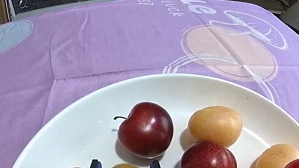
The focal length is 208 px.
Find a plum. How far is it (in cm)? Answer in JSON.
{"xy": [145, 129], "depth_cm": 13.9}
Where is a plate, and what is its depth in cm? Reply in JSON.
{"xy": [71, 133], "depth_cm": 15.5}
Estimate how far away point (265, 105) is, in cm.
15.9
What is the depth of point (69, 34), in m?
0.318
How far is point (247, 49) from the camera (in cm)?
28.5
